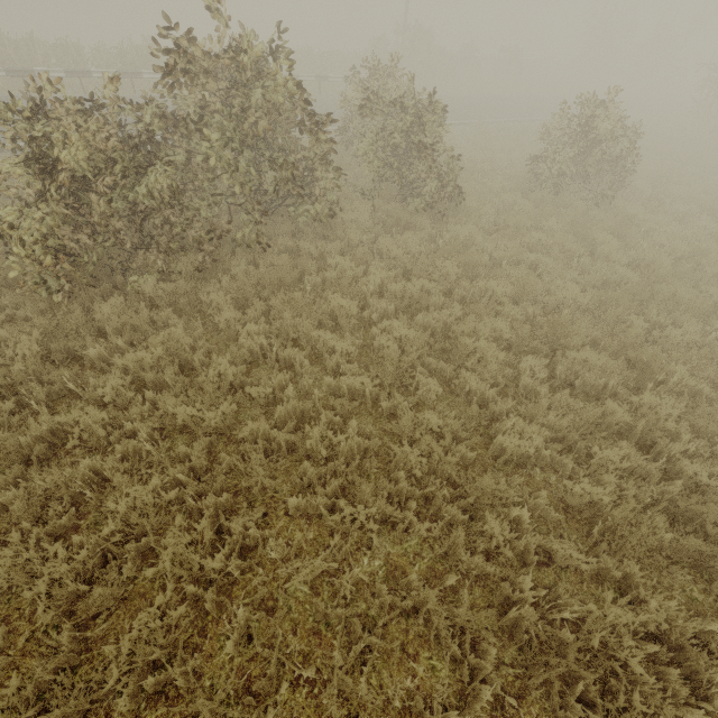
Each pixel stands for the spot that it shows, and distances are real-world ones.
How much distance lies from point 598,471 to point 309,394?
3878 mm

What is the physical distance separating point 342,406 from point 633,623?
358 cm

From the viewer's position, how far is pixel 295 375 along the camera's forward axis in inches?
213

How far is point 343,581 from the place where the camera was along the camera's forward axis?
3205mm

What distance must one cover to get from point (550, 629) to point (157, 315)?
6.35 m

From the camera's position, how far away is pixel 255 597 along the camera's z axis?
10.6 feet

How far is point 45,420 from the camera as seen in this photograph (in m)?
4.12

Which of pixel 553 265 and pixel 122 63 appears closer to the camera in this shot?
pixel 553 265

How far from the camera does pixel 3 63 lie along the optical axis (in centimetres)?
1644

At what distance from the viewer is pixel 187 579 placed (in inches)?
131

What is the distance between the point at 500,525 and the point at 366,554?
57.7 inches

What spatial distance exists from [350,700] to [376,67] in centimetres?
1382

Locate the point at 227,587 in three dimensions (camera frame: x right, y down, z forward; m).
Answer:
(-1.25, 2.16, 3.40)

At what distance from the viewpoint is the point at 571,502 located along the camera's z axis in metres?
4.26

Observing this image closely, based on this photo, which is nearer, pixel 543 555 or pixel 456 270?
pixel 543 555

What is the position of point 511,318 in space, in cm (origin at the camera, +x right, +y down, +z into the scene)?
(257, -69, 606)

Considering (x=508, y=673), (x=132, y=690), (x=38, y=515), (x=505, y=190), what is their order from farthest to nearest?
(x=505, y=190) → (x=38, y=515) → (x=508, y=673) → (x=132, y=690)

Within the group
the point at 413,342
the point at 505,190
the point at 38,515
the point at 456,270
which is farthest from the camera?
the point at 505,190

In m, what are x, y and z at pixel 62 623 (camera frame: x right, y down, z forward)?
(-2.57, 2.29, 3.11)

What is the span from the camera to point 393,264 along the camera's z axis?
7703mm

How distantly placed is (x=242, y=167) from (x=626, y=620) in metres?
7.60

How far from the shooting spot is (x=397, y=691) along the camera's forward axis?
2.85 meters

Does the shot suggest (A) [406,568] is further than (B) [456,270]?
No
